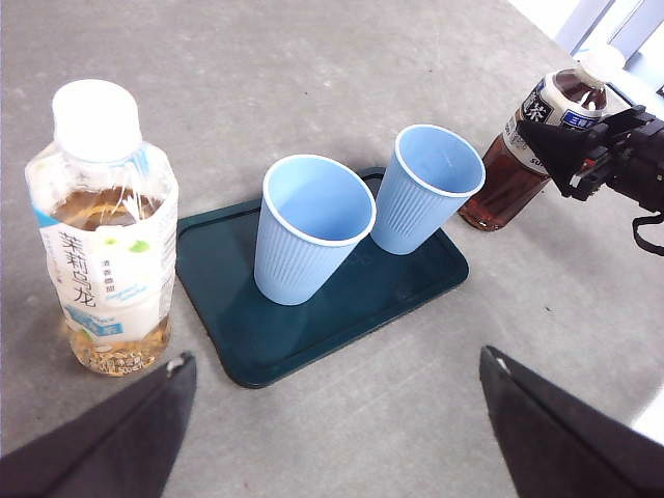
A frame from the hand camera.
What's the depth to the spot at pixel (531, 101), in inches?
That's 17.4 inches.

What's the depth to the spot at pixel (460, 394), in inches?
That's 16.1 inches.

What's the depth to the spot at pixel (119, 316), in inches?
That's 10.6 inches.

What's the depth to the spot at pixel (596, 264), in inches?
That's 22.3 inches.

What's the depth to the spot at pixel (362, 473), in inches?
That's 13.7 inches.

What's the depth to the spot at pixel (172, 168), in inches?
That's 17.9 inches.

